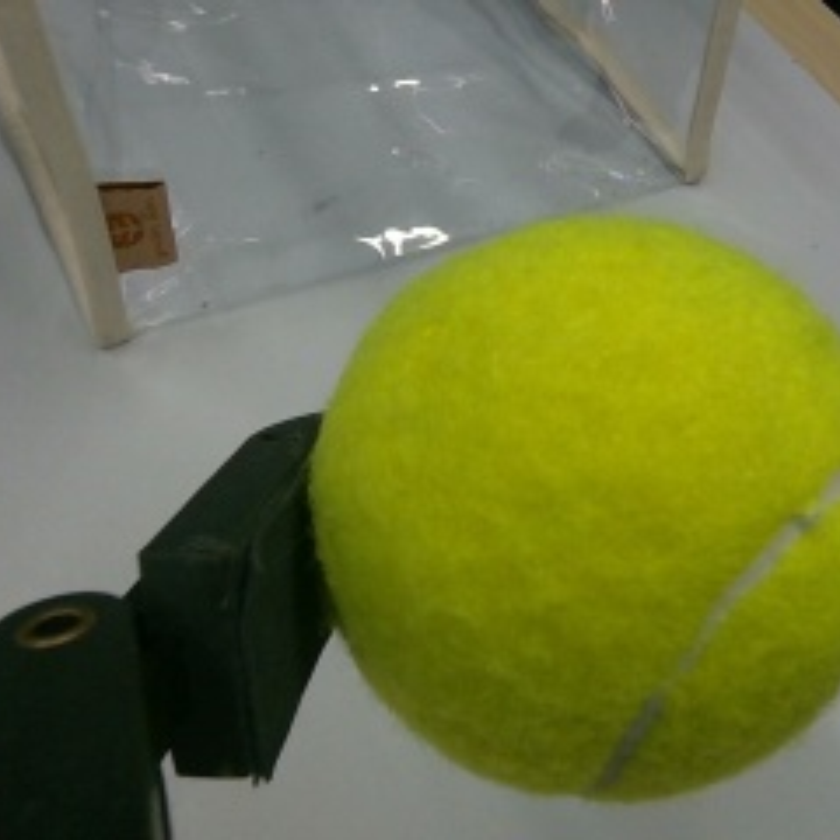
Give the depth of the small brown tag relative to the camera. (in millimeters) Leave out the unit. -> 209
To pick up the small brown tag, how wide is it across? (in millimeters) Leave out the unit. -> 17
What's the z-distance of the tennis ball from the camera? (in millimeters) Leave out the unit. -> 66
